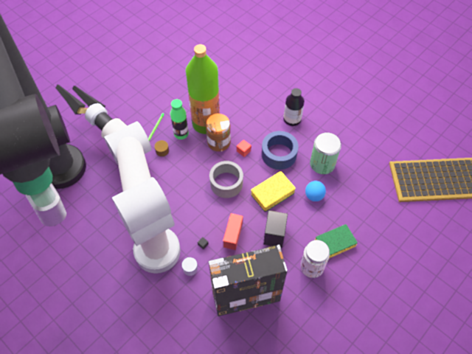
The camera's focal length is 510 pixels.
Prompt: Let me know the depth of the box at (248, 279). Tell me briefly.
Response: The depth is 1.1 meters.

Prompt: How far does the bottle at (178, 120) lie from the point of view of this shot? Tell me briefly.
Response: 1.5 meters.

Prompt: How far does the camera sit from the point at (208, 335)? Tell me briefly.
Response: I'd estimate 1.2 meters.

